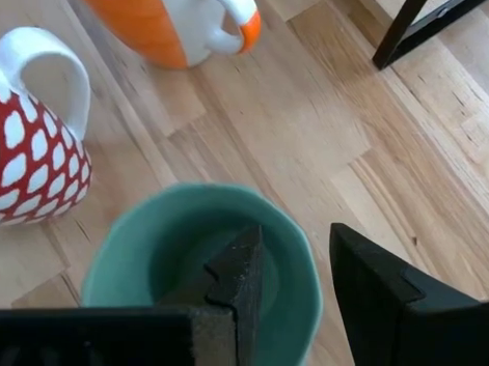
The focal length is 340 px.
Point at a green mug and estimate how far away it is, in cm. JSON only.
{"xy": [173, 231], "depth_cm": 17.0}
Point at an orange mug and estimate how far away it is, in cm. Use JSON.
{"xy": [167, 23], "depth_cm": 17.9}
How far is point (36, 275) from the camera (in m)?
0.220
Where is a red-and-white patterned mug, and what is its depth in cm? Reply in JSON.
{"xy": [9, 163], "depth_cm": 14.7}
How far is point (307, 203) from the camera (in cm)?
22.9
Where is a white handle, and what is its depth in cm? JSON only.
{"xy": [28, 44], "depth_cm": 15.0}
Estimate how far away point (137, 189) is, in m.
0.232
